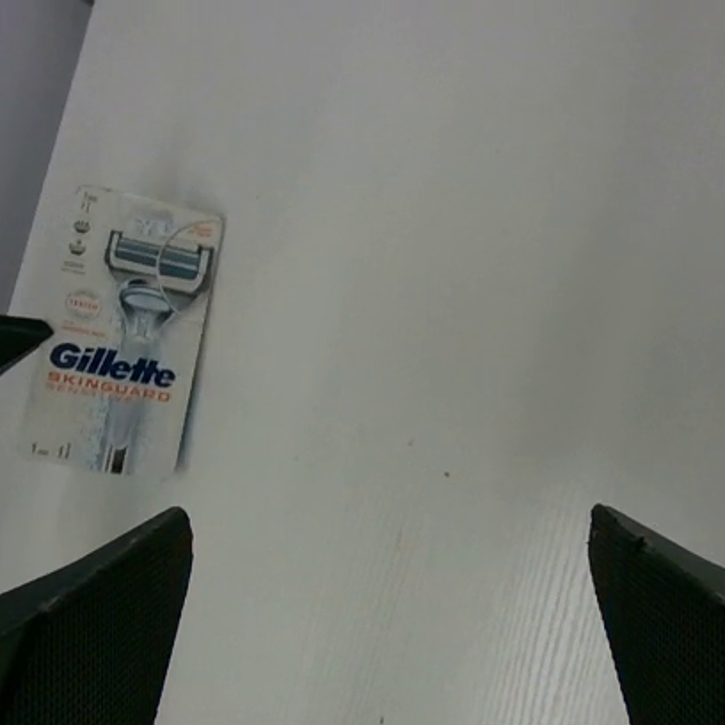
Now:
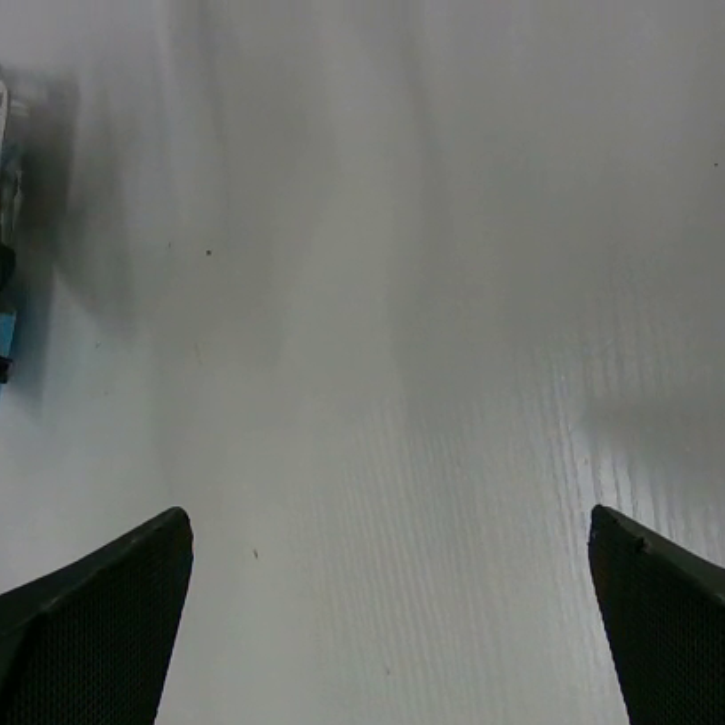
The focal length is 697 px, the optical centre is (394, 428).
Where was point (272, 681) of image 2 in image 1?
out of view
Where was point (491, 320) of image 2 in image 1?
hidden
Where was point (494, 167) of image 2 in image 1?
out of view
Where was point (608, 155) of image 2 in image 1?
out of view
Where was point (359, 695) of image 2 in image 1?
out of view
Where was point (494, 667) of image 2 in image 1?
out of view
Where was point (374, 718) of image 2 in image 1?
out of view
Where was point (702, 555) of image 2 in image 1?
on the gripper
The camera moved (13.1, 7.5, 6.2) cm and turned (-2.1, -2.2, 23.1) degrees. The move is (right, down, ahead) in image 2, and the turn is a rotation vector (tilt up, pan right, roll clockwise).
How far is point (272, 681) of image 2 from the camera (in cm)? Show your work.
In image 1: out of view, so can't triangulate
Estimated depth ≈ 31.8 cm
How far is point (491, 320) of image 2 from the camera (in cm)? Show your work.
In image 1: hidden, so can't triangulate
Estimated depth ≈ 22.8 cm
